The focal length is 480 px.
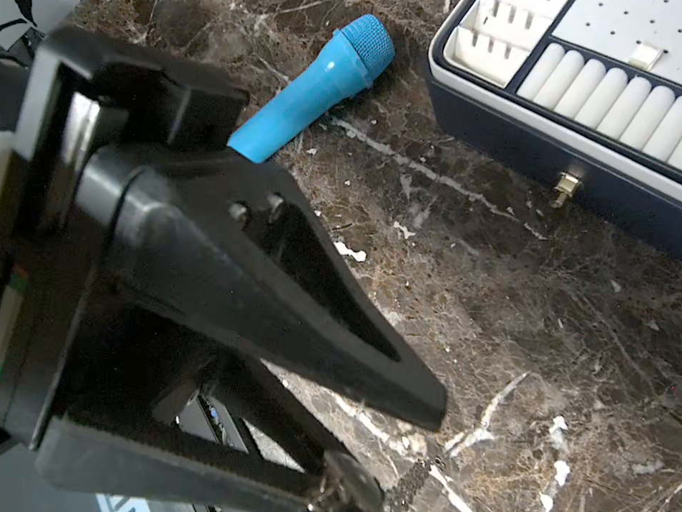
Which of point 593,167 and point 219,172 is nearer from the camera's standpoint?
point 219,172

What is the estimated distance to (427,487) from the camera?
1.039 ft

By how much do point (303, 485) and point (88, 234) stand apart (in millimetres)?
76

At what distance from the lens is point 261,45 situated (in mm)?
466

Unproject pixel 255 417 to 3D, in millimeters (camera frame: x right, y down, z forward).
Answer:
(-26, 46, 146)

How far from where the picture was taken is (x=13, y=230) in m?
0.098

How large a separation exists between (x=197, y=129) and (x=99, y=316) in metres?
0.048

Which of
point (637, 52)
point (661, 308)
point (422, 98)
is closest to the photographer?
point (637, 52)

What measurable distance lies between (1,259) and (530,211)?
0.322 m

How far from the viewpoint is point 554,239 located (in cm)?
33.6

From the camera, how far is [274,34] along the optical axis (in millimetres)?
465

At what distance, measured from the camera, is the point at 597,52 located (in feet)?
0.943

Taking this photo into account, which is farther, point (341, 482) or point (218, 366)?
point (218, 366)

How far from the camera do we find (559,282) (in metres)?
0.327

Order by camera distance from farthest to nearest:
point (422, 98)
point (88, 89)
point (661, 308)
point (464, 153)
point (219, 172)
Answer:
1. point (422, 98)
2. point (464, 153)
3. point (661, 308)
4. point (219, 172)
5. point (88, 89)

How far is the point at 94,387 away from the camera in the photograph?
0.116 metres

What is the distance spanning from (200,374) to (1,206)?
6.9 centimetres

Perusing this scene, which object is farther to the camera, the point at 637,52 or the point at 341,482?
the point at 637,52

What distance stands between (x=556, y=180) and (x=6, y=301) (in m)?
0.313

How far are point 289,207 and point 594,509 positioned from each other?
0.269 meters

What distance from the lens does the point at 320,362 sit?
0.101 meters

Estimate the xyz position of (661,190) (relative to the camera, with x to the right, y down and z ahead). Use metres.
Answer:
(0.171, -0.033, 0.264)

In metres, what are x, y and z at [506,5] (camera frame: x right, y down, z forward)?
(0.107, -0.152, 0.316)
